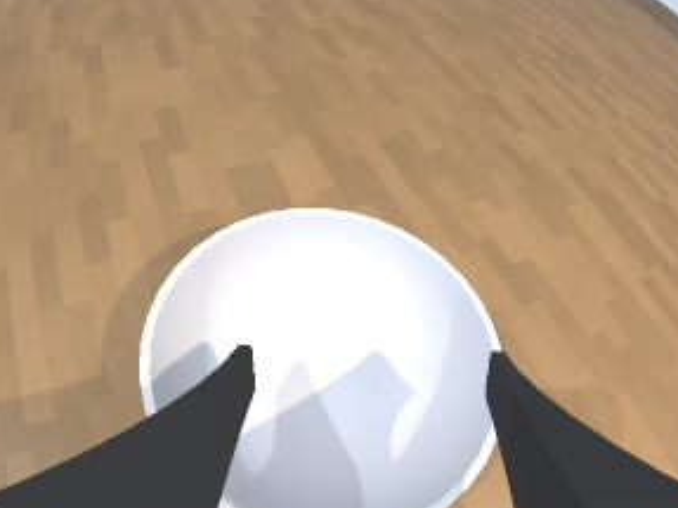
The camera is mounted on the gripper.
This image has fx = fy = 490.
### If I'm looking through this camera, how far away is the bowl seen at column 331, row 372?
The bowl seen at column 331, row 372 sits about 17.1 cm away.

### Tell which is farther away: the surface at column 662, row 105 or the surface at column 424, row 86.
The surface at column 662, row 105.

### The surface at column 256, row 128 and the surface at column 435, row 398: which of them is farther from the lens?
The surface at column 256, row 128 sits farther back.

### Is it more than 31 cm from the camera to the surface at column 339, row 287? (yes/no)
no

